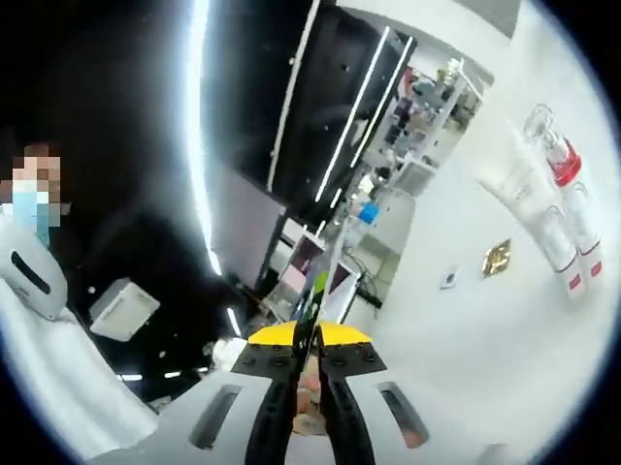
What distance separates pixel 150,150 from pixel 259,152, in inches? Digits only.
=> 66.3
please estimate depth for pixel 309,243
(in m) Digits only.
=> 0.730
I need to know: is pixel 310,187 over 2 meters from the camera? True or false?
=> True
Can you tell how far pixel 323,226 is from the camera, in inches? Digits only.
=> 210.6
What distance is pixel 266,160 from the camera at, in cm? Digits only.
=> 310.1
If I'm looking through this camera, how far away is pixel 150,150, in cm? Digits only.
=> 144.2
